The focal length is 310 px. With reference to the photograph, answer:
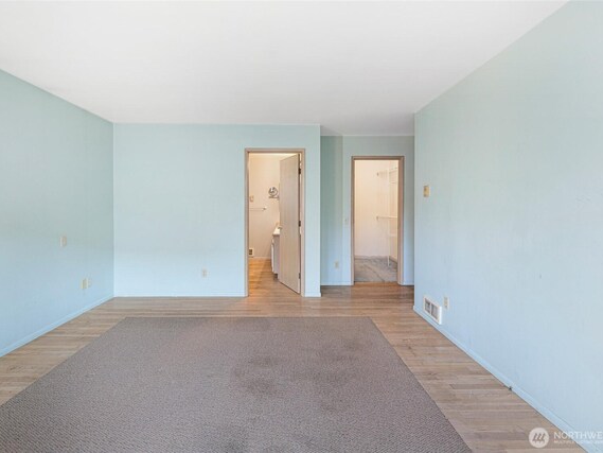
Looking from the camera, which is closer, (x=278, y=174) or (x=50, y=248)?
(x=50, y=248)

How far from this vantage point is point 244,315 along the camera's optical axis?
3.62 m

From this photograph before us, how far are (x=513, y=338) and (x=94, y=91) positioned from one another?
415 cm

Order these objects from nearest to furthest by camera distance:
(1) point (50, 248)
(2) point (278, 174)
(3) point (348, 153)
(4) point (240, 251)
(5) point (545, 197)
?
(5) point (545, 197) < (1) point (50, 248) < (4) point (240, 251) < (3) point (348, 153) < (2) point (278, 174)

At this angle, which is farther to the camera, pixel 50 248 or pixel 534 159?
pixel 50 248

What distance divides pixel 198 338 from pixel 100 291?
75.4 inches

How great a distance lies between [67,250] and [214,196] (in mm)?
1809

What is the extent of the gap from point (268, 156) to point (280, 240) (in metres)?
2.91

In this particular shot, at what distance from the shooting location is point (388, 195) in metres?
7.81

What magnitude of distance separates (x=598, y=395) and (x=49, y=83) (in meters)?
4.51

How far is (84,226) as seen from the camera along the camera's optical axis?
3589 millimetres

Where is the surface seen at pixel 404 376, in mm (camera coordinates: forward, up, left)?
(2354, -1107, -756)

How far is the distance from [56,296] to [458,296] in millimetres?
4006

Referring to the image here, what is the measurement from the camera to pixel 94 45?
6.97 ft

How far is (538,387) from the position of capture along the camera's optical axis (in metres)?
2.01

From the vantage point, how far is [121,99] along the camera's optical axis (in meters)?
3.21

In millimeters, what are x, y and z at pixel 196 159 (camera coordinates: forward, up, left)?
(4264, 922, 1456)

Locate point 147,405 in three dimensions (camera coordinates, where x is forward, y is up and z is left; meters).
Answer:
(1.93, -1.13, 0.97)

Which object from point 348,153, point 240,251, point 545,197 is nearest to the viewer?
point 545,197

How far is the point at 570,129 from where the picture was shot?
178 cm

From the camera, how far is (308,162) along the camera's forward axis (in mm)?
4342

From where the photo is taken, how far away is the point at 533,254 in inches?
80.6
